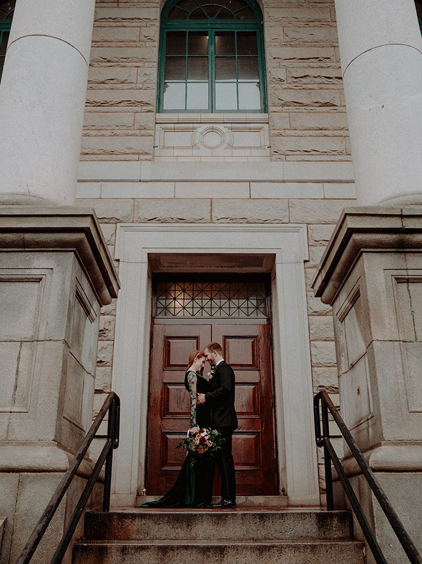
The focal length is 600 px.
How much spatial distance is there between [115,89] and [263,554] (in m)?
7.43

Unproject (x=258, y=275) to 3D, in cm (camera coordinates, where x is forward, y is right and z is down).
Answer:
(881, 70, -9)

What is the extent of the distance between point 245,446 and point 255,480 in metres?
0.44

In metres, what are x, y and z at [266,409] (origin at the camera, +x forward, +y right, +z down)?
(8.12, 0.76, 1.72)

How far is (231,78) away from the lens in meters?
9.92

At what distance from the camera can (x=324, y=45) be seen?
9.58m

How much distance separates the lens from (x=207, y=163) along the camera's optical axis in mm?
8805

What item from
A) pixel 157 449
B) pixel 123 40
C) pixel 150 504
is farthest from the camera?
pixel 123 40

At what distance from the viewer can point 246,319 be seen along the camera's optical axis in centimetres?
859

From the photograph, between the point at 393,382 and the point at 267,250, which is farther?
the point at 267,250

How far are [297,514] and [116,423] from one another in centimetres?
185

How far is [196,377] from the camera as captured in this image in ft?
22.2

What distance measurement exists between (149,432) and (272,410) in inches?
66.3

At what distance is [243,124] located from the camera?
9297mm

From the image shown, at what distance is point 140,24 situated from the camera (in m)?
9.77

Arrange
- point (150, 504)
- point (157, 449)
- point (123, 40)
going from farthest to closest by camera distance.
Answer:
point (123, 40) → point (157, 449) → point (150, 504)

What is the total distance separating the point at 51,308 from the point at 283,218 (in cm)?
488

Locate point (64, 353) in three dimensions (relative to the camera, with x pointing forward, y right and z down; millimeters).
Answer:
(4129, -1005, 493)

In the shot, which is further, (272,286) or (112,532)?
(272,286)

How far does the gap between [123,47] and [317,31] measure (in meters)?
3.14

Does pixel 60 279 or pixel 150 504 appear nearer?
pixel 60 279

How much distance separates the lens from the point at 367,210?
4.36m

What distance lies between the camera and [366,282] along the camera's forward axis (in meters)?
4.29
